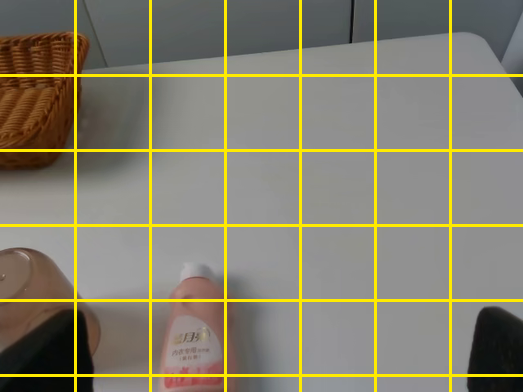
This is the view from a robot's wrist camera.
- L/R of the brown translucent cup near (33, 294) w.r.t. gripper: left
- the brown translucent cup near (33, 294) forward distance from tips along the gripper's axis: 18.6 centimetres
